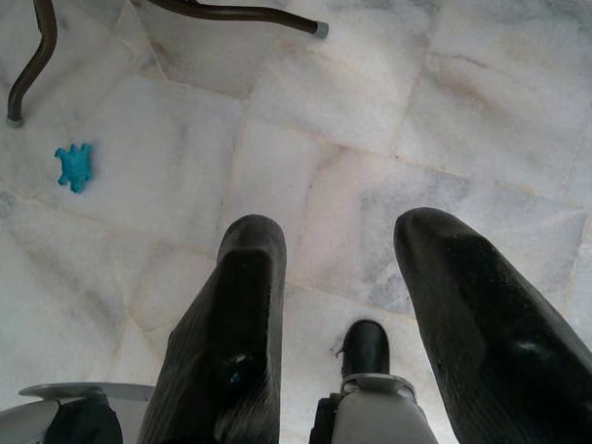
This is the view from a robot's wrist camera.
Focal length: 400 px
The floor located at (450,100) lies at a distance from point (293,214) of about 13.1 in.
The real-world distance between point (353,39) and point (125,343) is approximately 26.5 in.
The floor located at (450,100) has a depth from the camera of 26.4 in.
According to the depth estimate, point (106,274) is 27.7 in from the camera.
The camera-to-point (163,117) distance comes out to 28.9 in.
